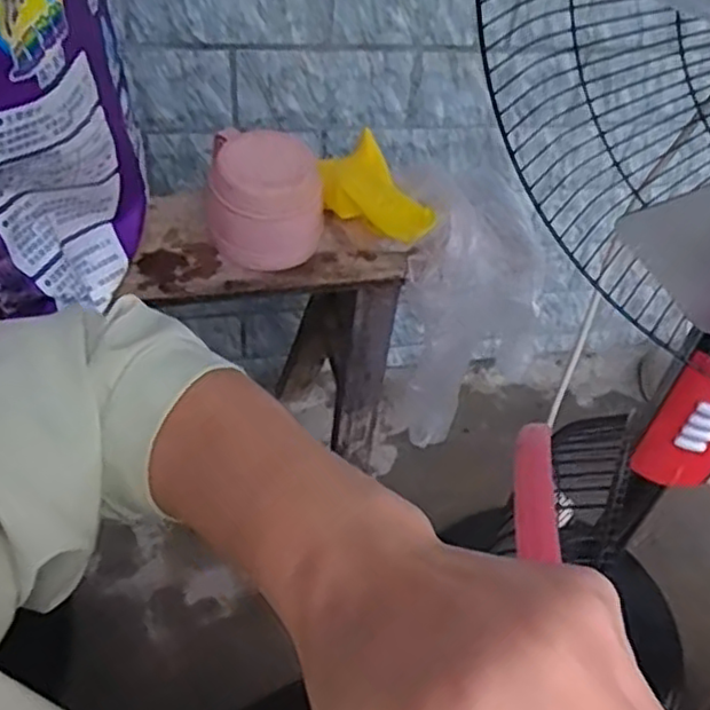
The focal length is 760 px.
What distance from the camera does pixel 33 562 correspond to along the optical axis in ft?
0.935

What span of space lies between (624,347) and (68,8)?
1.068 m

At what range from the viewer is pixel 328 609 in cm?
21.1

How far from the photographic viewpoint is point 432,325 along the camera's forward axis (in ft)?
2.568

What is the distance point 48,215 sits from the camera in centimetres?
66.5

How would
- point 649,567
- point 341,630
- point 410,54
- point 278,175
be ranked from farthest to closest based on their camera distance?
point 649,567, point 410,54, point 278,175, point 341,630

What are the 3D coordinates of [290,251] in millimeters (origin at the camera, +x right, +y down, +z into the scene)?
(-63, -101, 751)

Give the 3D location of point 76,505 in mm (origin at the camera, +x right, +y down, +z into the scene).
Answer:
(-105, 57, 292)

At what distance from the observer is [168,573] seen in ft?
3.538

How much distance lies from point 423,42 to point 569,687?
84.9cm

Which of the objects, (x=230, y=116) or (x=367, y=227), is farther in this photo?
(x=230, y=116)

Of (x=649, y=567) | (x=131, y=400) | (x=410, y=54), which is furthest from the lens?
(x=649, y=567)

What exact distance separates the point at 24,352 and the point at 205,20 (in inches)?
25.26

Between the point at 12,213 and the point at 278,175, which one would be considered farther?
the point at 278,175

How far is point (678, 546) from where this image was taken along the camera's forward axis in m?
1.138

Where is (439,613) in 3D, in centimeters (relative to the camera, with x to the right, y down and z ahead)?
(2.1, 6.5, 19.1)

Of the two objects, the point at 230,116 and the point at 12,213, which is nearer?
the point at 12,213

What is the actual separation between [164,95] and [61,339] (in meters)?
0.671

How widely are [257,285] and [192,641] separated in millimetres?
520

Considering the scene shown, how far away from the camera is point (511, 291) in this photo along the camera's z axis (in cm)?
79.9

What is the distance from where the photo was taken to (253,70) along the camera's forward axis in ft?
2.925

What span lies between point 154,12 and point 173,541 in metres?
0.692

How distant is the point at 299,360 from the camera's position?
1.167 metres
